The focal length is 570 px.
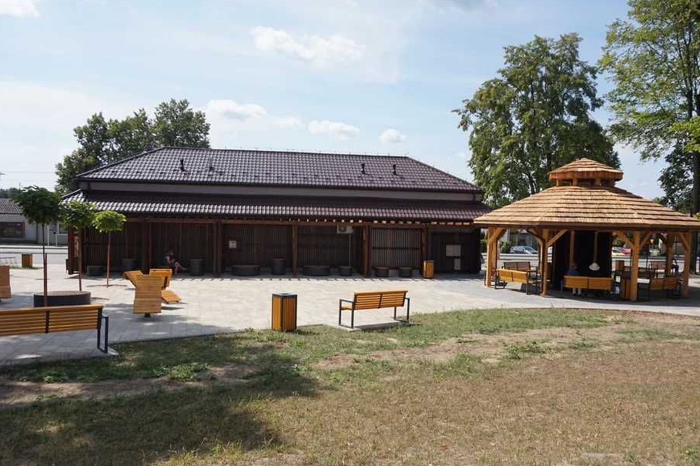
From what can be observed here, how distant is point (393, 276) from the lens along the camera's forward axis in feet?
87.3

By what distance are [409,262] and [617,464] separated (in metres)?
22.6

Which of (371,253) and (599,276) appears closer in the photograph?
(599,276)

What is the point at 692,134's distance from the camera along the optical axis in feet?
83.6

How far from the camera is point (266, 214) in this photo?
25.6 m

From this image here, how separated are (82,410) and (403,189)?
23247 millimetres

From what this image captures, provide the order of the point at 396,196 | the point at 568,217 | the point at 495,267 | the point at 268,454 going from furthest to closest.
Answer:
the point at 396,196 > the point at 495,267 > the point at 568,217 > the point at 268,454

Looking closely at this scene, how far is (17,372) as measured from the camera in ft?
28.3

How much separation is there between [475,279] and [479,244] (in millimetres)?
3251

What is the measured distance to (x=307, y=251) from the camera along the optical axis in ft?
92.1

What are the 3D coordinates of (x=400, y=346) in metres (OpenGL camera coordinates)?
(0.98, -2.22, -11.01)

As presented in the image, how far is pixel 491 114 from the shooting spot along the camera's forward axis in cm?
3741

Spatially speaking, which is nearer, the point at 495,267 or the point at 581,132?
the point at 495,267

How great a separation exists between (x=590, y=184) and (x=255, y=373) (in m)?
17.6

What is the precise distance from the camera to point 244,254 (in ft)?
90.3

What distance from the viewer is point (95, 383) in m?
8.18

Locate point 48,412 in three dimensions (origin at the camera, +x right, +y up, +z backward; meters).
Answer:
(-3.56, -2.13, -6.83)

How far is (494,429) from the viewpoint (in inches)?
255

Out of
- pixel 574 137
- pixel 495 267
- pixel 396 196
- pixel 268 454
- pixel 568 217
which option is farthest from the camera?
pixel 574 137

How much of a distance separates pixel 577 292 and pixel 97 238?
20218 mm

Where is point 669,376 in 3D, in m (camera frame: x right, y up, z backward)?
(5.11, -2.29, -8.89)

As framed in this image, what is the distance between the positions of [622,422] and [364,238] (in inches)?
796

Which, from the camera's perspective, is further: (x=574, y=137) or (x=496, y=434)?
(x=574, y=137)
